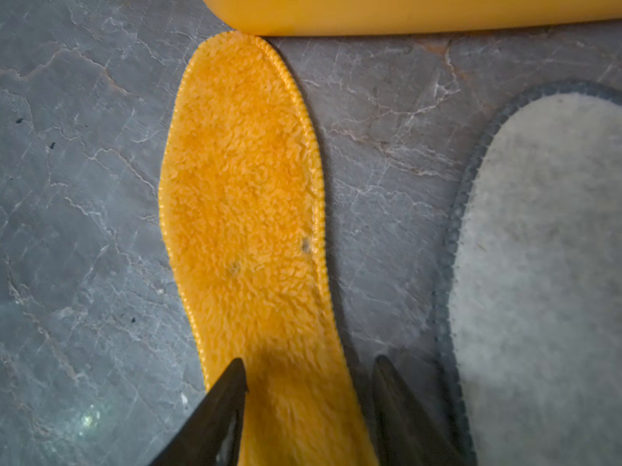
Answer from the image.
Compute the depth of the surface at (549, 203) in camera coordinates. Report lengths in cm. Round it. 9 cm.
In this picture, how far from the camera is the surface at (222, 323)? Report lengths in cm. Round it. 11 cm.
distance camera the surface at (223, 203)
Report lengths in cm. Round it. 12 cm.
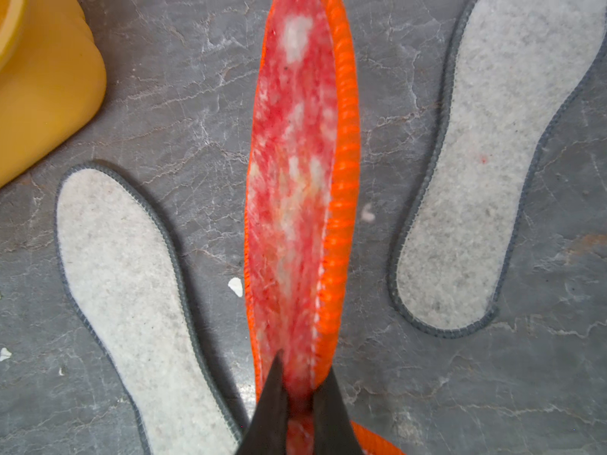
Compute the depth of the surface at (543, 36) in camera coordinates. Report lengths in cm. Round it. 16 cm.
In this picture, how far from the camera is the surface at (147, 280)? Report lengths in cm. Round it. 16 cm.
distance camera the surface at (458, 357)
Report lengths in cm. Round it. 14 cm.
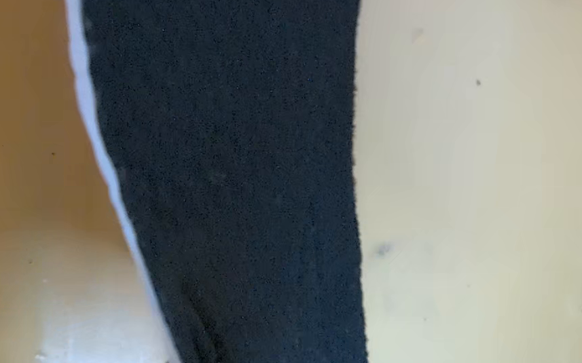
Compute the depth of the surface at (42, 188) in camera coordinates. Report lengths in cm. Round it. 9 cm.
In this picture, how far from the camera is the surface at (508, 283)? Report lengths in cm. Round it. 16 cm.
distance camera the surface at (483, 13)
Report lengths in cm. Round it. 13 cm.
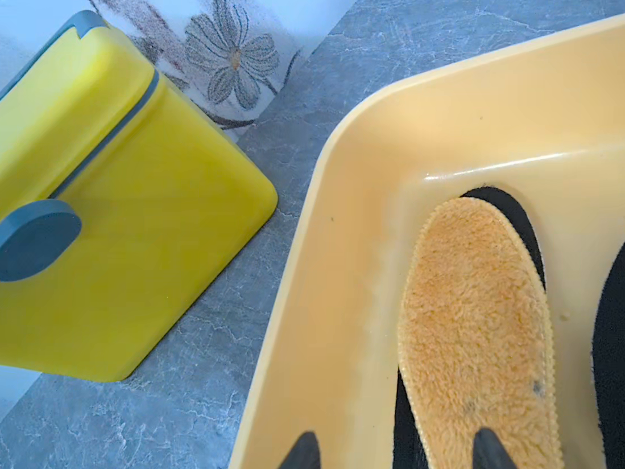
Compute the depth of the surface at (189, 466) in camera coordinates. Report lengths in cm. Round it. 28 cm.
In this picture, how far from the camera is the surface at (535, 353)? Report lengths in cm. Round it. 15 cm.
distance camera the surface at (566, 393)
Report lengths in cm. Round it. 15 cm.
